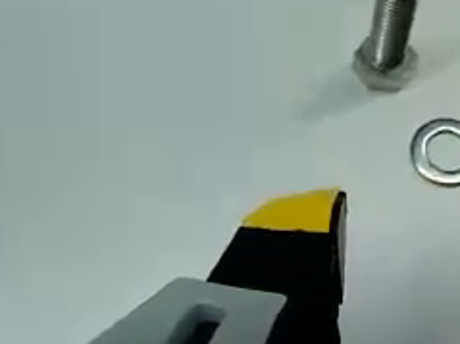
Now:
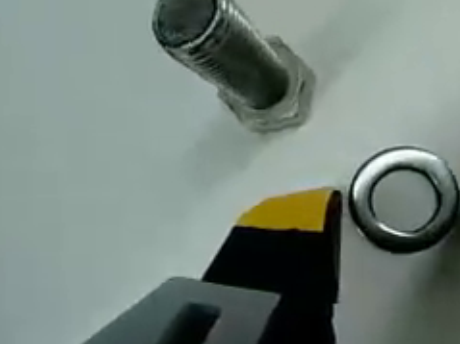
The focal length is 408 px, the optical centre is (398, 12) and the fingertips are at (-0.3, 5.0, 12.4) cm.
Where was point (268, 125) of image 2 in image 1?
[382, 83]
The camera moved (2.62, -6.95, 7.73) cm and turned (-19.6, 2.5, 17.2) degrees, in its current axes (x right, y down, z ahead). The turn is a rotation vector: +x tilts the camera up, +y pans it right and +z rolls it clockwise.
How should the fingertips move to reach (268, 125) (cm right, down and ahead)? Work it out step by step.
In image 1: (382, 83)
Lens distortion: noticeable, but triangulation still works here
Corrected for the turn = (382, 83) rotated by (19.6, -2.5, -17.2) degrees = (365, -52)
Parallax in y = -52 - 125 = -177 px
Pixels from centre = -52 - 12 = -64 px
Depth = (focal length * move down - pixels from centre * move ahead) / parallax = (408 * (-6.95) - (-64) * 7.73) / (-177) = (-2835.6 - (-494.72)) / (-177) = -2340.88 / (-177) = 13.2 cm
Right of the camera: about -4.5 cm
Down from the camera: about 3.9 cm
From the fingertips = (right, down, depth) - fingertips = (-4.5, 3.9, 13.2) - (-0.3, 5.0, 12.4) = (-4.2, -1.1, 0.8) cm
Between the fingers? maybe
